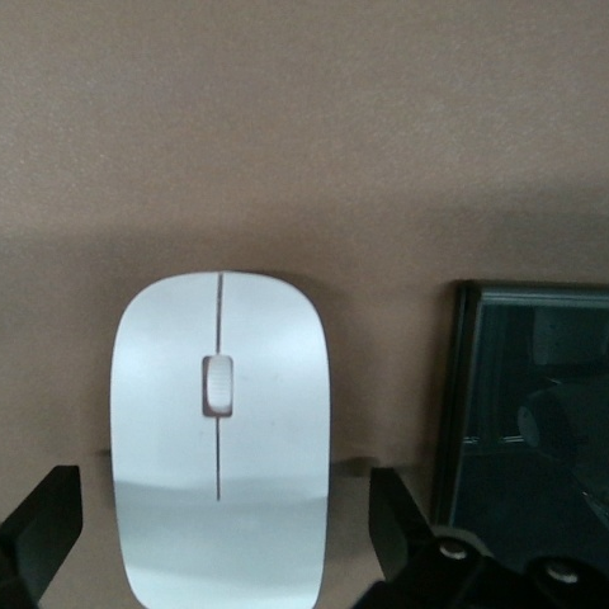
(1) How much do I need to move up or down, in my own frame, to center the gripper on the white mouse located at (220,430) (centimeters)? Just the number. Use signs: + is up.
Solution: 3.6
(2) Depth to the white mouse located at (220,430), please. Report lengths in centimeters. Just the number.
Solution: 12.1
